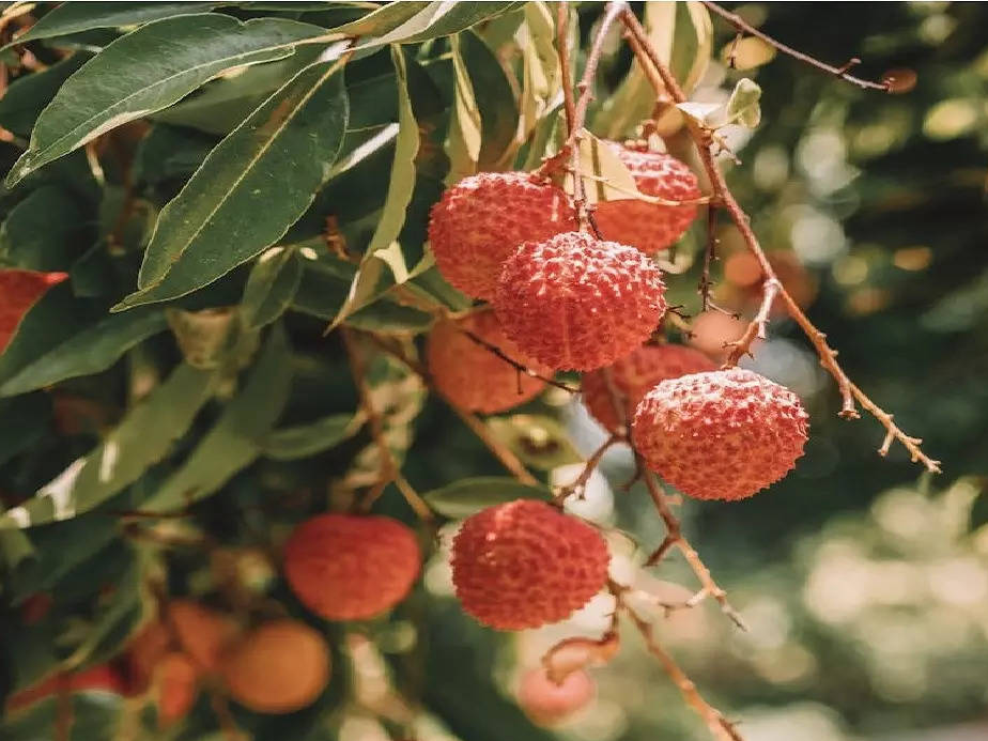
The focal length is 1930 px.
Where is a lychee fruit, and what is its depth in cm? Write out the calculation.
Location: (721, 433)
Edges: (633, 432), (808, 433)
Size in the image = √((808 - 633)² + (433 - 432)²) = 175 px
Real size ≈ 3.4 cm
Distance from the camera = focal length × real size / size in the image = 1930 × 3.4 / 175 = 37.5 cm
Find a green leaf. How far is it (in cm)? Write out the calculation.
Location: (151, 77)
Edges: (6, 175), (318, 28)
Size in the image = √((318 - 6)² + (175 - 28)²) = 345 px
Real size ≈ 6.4 cm
Distance from the camera = focal length × real size / size in the image = 1930 × 6.4 / 345 = 35.8 cm
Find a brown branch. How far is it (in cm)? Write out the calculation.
Location: (766, 266)
Edges: (622, 15), (934, 472)
Size in the image = √((934 - 622)² + (472 - 15)²) = 553 px
Real size ≈ 11.0 cm
Distance from the camera = focal length × real size / size in the image = 1930 × 11.0 / 553 = 38.4 cm
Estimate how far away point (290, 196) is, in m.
0.362
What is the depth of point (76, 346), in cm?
43.2
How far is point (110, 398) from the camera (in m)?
0.504
